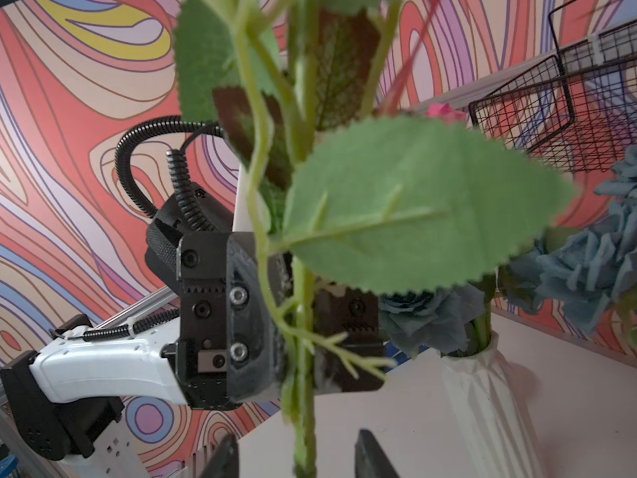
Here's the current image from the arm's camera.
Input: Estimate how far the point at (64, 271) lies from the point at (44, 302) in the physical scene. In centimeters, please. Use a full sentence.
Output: Measured in 3D, the distance from the point at (44, 302) to the point at (64, 271) is 7.1 cm.
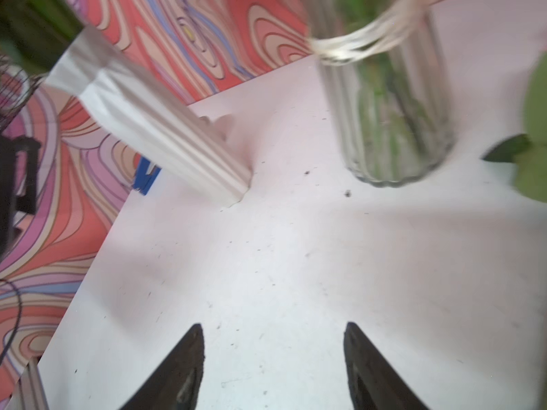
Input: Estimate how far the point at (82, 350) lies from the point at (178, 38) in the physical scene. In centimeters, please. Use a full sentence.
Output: Measured in 3D, the distance from the point at (178, 38) to the point at (82, 350) is 66.3 cm.
